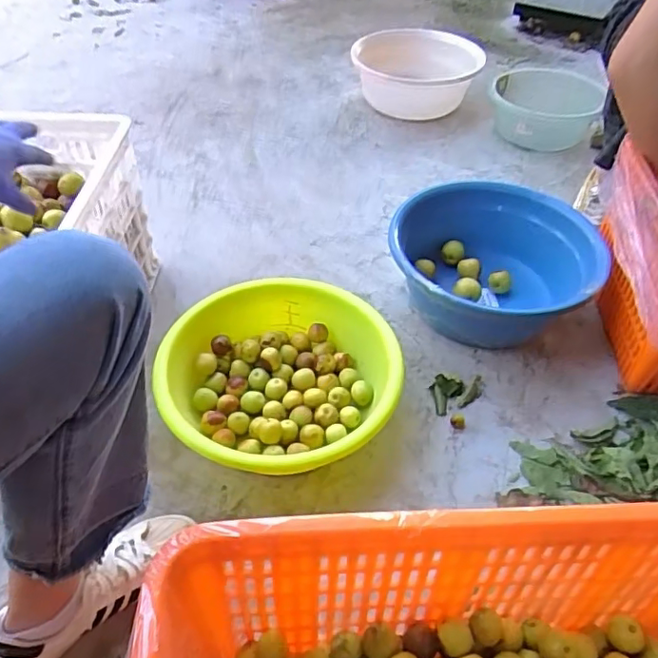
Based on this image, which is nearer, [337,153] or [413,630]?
[413,630]

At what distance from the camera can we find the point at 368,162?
1.41 m

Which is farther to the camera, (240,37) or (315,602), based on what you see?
(240,37)

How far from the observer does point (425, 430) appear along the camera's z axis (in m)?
0.84

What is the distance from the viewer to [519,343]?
964mm

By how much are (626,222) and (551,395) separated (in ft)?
0.92

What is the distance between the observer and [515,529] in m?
0.47

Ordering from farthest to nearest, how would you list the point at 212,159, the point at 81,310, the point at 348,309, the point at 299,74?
the point at 299,74 > the point at 212,159 > the point at 348,309 > the point at 81,310

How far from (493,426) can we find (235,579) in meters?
0.50

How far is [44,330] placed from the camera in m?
0.39

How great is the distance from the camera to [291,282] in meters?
0.90

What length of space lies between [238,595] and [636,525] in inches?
13.84

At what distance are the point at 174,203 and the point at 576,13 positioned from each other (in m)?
1.72

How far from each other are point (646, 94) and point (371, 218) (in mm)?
518

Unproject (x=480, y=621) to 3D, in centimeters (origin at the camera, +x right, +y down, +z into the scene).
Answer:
(14.6, 28.3, 54.1)

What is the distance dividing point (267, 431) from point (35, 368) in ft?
1.39

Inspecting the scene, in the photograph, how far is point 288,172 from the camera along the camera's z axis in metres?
1.36

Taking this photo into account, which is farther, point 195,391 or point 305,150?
point 305,150

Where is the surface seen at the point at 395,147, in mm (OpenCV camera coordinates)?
(165, -455, 1446)

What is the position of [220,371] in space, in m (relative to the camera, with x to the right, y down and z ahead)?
(-0.171, 0.066, 0.877)

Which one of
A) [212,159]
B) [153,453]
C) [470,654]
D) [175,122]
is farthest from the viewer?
[175,122]

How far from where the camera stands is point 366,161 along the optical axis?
4.608ft

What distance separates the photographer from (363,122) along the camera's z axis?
153.3cm
